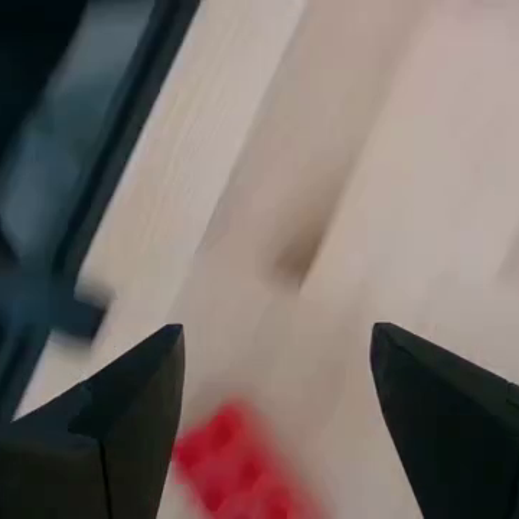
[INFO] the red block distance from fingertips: 8.7 centimetres
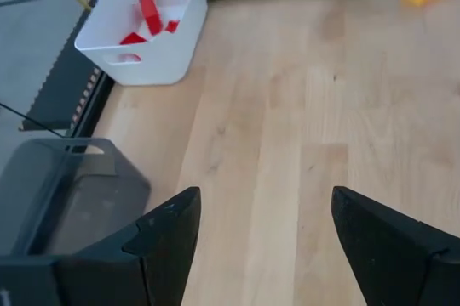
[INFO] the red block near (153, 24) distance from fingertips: 43.8 centimetres
